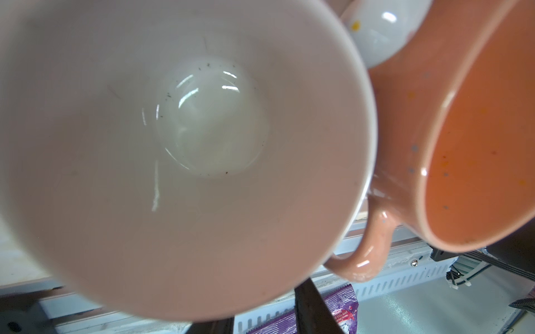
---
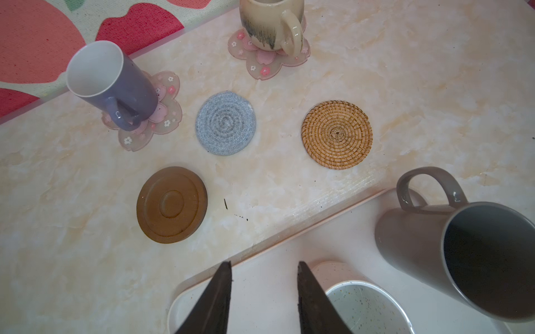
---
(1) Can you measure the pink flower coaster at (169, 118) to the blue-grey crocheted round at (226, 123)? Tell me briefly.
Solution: Best guess: 10.7 centimetres.
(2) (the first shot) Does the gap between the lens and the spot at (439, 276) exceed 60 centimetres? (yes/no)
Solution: No.
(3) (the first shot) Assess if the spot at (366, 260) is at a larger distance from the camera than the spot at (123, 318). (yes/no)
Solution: No.
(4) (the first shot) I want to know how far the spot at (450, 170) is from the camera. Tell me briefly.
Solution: The depth is 10.0 centimetres.
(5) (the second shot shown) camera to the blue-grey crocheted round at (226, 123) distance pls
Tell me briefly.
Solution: Approximately 31.5 centimetres.
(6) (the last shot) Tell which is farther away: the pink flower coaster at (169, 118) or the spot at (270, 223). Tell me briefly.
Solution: The more distant is the pink flower coaster at (169, 118).
